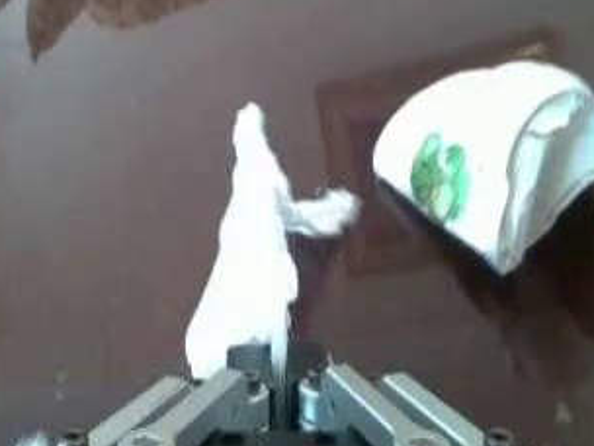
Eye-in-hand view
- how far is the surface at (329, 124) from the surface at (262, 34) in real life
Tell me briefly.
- It comes to 12.9 cm.
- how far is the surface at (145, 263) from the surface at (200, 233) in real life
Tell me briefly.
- It comes to 3.1 cm.
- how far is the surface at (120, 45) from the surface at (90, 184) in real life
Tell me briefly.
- It comes to 17.0 cm.
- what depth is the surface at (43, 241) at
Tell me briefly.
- Roughly 35.8 cm.
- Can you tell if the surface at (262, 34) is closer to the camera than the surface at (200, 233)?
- No
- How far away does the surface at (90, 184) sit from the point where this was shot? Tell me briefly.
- Somewhere near 39.0 cm.
